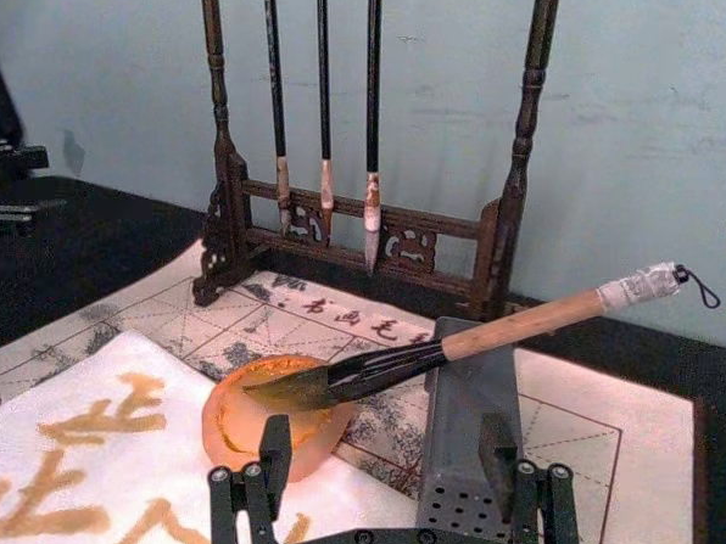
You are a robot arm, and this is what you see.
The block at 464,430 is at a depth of 22.2 centimetres.
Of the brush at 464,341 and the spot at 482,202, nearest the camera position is the brush at 464,341.
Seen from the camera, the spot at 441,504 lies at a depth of 20.4 centimetres.
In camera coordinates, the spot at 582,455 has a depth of 28.5 centimetres.
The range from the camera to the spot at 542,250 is 44.0 centimetres.
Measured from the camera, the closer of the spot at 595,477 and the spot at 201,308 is the spot at 595,477.
